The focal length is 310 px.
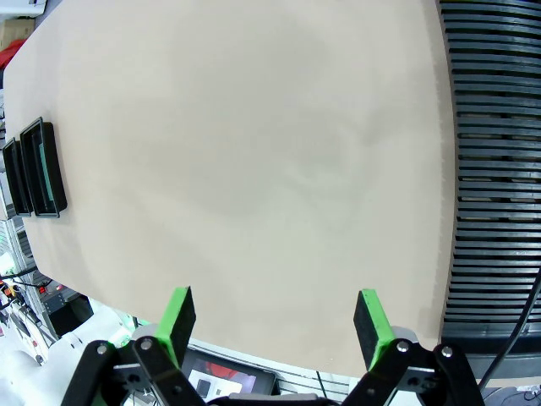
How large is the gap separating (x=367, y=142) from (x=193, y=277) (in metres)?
0.268

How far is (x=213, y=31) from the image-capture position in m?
0.267

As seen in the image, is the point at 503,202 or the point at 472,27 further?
the point at 503,202

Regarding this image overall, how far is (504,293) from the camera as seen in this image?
0.196m

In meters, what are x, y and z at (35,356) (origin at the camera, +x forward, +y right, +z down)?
(1.652, -1.841, 1.137)

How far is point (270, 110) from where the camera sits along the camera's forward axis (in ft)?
0.880

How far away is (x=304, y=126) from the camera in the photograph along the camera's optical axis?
0.259 meters

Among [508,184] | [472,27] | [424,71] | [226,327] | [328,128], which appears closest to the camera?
[472,27]

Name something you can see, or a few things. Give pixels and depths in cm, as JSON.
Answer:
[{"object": "long black ribbed slotted rack", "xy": [494, 161], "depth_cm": 17.8}]

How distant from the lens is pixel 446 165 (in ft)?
0.709

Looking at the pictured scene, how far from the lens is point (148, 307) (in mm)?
450

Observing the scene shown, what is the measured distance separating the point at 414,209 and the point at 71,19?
572 millimetres

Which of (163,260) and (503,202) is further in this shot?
(163,260)

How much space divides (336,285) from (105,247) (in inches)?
15.06

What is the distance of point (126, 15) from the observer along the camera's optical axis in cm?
30.6

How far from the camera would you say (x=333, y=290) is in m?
0.295

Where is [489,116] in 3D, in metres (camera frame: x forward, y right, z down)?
(0.174, 0.162, -0.070)

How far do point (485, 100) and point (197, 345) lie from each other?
706mm
